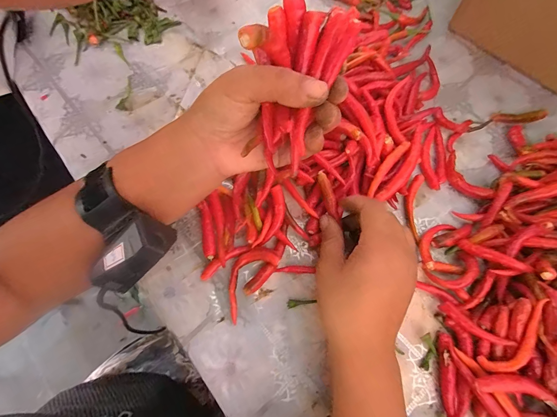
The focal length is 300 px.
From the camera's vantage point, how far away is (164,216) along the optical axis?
0.774ft

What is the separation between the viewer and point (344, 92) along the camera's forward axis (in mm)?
184

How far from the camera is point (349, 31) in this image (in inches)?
6.58

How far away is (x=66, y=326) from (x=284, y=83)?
1.086m

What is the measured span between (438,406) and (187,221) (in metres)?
0.276

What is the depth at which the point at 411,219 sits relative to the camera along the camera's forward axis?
0.303 meters

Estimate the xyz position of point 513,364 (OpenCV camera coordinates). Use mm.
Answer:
(188, 125, 236)

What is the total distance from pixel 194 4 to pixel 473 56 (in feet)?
1.225

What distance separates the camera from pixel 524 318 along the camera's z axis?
23.9 centimetres

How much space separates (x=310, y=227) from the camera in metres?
0.288

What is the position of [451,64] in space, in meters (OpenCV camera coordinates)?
(0.221, -0.184, 0.376)

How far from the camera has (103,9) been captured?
37.8 centimetres

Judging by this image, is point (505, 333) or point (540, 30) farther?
point (540, 30)

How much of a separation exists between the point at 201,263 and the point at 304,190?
125 mm

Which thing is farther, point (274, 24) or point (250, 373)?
point (250, 373)

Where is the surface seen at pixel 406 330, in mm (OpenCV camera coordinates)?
(116, 111, 268)

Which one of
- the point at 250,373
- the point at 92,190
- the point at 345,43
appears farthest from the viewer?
the point at 250,373

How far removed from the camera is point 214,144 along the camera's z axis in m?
0.215

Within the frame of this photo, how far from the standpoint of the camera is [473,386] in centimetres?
23.8

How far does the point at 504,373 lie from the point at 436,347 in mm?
49

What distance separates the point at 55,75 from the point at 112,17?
0.352ft

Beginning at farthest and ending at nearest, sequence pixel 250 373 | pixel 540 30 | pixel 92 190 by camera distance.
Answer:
1. pixel 540 30
2. pixel 250 373
3. pixel 92 190
